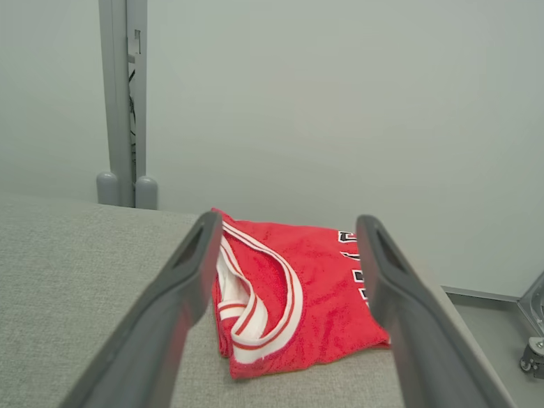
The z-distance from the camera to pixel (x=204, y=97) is 58.0 centimetres.
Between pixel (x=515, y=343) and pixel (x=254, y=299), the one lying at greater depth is pixel (x=515, y=343).
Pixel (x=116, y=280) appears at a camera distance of 30.2 centimetres.
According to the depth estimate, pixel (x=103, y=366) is 6.3 centimetres from the camera.
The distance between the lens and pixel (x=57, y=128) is 60.3 centimetres.
